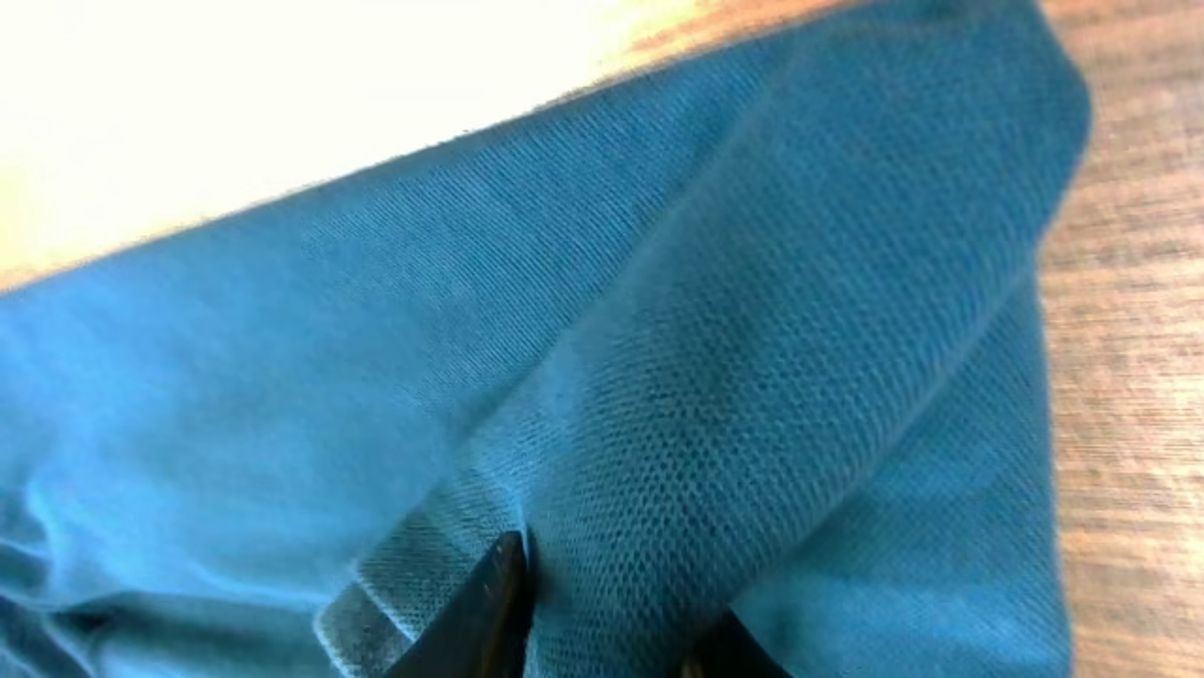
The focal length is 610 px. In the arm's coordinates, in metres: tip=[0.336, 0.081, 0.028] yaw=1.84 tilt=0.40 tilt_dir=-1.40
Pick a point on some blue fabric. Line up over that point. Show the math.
Blue fabric: pixel (636, 330)
Spot straight below the gripper: (594, 561)
Offset right in the picture: about 0.003 m
Offset up in the picture: about 0.036 m
Picture right, in the arm's axes = (cos(yaw), sin(yaw)) = (cos(1.84), sin(1.84)) = (-0.266, 0.964)
Picture up, in the arm's axes = (-sin(yaw), cos(yaw)) = (-0.964, -0.266)
Move = offset right * picture right + offset up * picture up = 0.003 * (-0.266, 0.964) + 0.036 * (-0.964, -0.266) = (-0.036, -0.007) m
Goal = tip + move = (0.336, 0.081) + (-0.036, -0.007) = (0.300, 0.074) m
Length of the move = sqrt((-0.036)^2 + (-0.007)^2) = 0.037 m
Lined up to begin with (within 0.02 m)? 0.037 >= 0.02, so no
